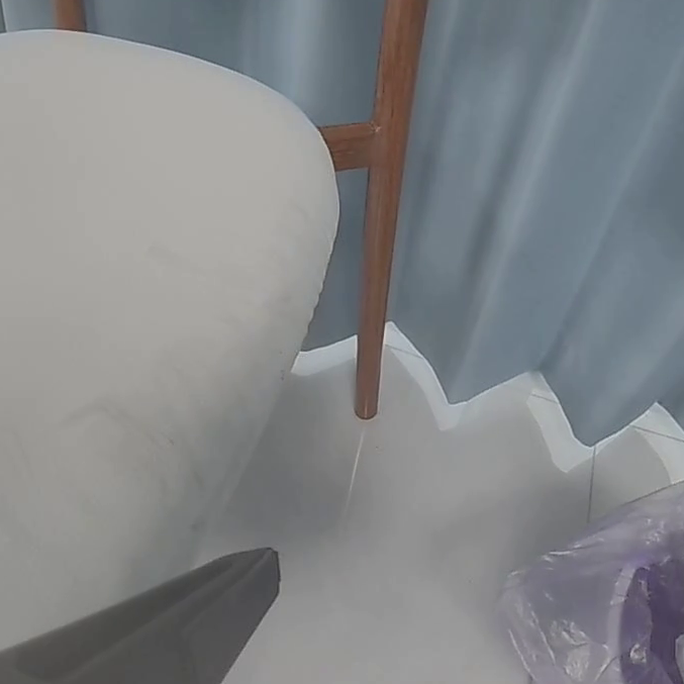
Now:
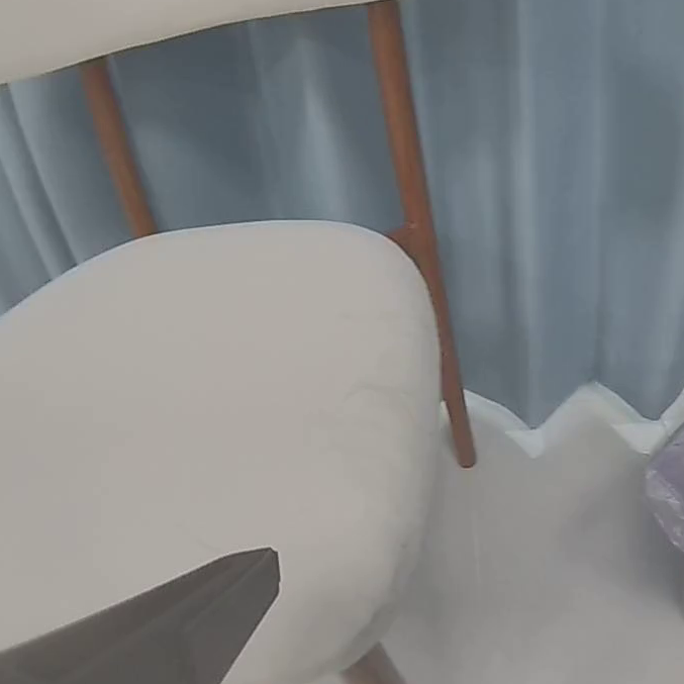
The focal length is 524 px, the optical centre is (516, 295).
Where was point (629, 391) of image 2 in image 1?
[573, 404]
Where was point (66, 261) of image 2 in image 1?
out of view
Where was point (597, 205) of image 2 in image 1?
[624, 188]
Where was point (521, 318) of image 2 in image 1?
[481, 285]
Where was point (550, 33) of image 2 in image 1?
out of view
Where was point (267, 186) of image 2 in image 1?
[240, 15]
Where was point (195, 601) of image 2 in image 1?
on the gripper
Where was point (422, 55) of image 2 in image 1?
out of view
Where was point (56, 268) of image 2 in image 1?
out of view
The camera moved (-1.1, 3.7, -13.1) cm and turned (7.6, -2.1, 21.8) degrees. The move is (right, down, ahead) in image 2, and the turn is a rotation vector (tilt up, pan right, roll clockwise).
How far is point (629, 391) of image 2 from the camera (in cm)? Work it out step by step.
Same point in image 1: (573, 404)
Lens distortion: small
With the camera's turn undone = (573, 404) rotated by (-7.6, 2.1, -21.8) degrees = (646, 444)
Parallax in y = 444 - 391 = 53 px
Pixels from centre = 444 - 295 = 149 px
Depth = (focal length * move down - pixels from centre * move ahead) / parallax = (524 * 3.7 - 149 * (-13.1)) / 53 = (1938.8 - (-1951.9)) / 53 = 3890.7 / 53 = 73.4 cm
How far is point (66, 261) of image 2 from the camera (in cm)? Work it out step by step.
Same point in image 1: out of view, so can't triangulate
Depth ~ 54.1 cm
